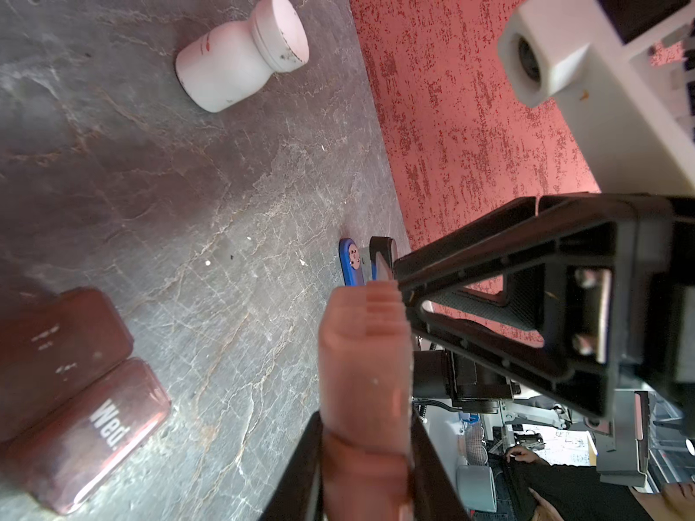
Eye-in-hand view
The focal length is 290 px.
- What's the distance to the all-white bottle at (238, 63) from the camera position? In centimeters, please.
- 16.4 cm
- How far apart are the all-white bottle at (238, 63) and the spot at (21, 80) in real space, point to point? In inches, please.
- 3.4 in
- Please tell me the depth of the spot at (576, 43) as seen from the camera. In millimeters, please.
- 93 mm
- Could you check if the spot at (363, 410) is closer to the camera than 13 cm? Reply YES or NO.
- YES
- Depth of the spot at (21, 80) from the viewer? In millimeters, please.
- 117 mm
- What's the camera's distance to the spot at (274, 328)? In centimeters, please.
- 21.9 cm
